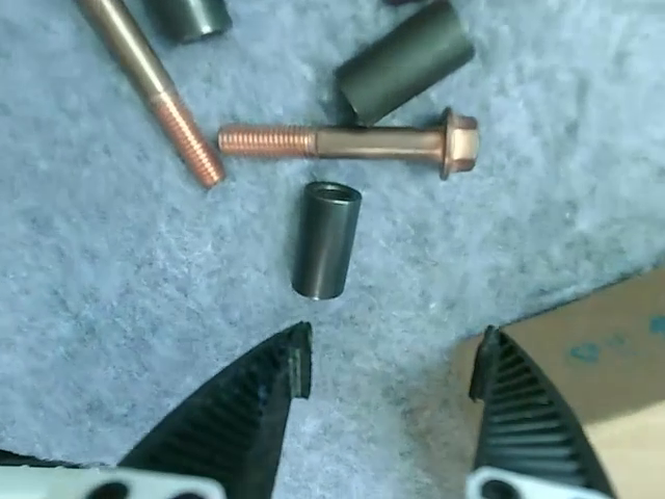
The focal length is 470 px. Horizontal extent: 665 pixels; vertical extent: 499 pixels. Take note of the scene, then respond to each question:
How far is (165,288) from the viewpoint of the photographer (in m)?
0.166

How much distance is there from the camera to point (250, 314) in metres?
0.170

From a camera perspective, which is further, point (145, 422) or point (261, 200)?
point (145, 422)

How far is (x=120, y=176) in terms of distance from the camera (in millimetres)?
150

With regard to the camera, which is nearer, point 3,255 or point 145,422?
point 3,255

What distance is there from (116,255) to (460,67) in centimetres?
12.5

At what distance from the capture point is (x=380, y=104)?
4.90 inches

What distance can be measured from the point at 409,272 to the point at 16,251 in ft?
0.446

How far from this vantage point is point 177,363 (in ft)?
0.590

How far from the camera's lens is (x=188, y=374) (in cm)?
18.2

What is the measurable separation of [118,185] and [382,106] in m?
0.088

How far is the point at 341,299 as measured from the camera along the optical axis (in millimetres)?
166

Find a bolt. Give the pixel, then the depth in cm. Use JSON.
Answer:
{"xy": [353, 140], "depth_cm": 13.4}

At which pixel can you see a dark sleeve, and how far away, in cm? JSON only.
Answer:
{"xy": [327, 239], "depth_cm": 14.1}

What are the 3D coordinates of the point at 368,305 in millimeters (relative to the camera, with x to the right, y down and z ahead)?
(9, 20, 167)

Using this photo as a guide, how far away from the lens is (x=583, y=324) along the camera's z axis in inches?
5.88

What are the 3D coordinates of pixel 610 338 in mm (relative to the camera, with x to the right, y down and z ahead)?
(79, 26, 140)

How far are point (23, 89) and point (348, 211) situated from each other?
103 mm

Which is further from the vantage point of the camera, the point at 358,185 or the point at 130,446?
the point at 130,446
